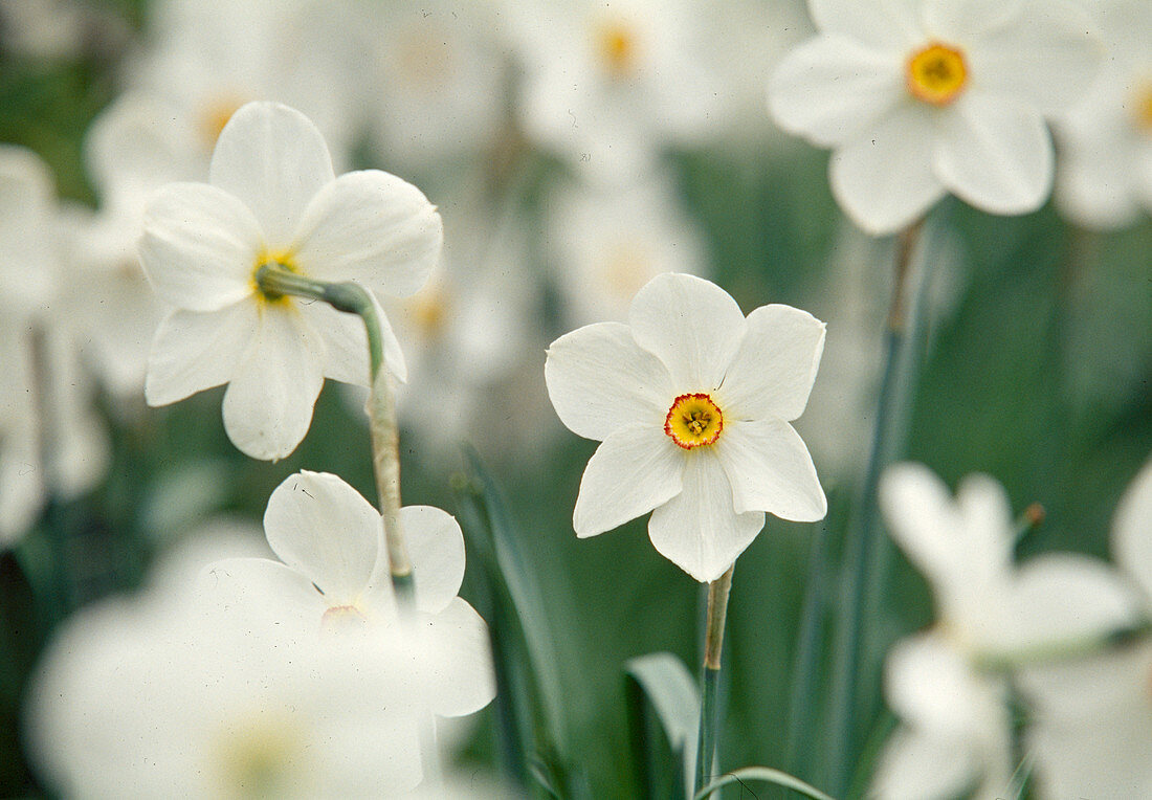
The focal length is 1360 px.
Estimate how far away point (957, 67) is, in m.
0.316
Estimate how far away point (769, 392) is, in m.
0.241
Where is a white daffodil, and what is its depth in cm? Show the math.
Position in the image: (295, 238)
Opposite edges: (226, 427), (323, 140)
Apparent span = √((323 - 226)² + (427 - 140)²) = 303 px
Actual span ≈ 5.6 cm
Distance = focal length · actual span / apparent span = 1360 · 5.6 / 303 = 25.1 cm
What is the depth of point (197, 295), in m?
0.245
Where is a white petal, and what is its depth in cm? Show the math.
Position in the image: (274, 385)
Opposite edges: (256, 457), (295, 310)
Apparent span = √((295 - 256)² + (457 - 310)²) = 152 px
Actual span ≈ 2.8 cm
Distance = focal length · actual span / apparent span = 1360 · 2.8 / 152 = 25.1 cm
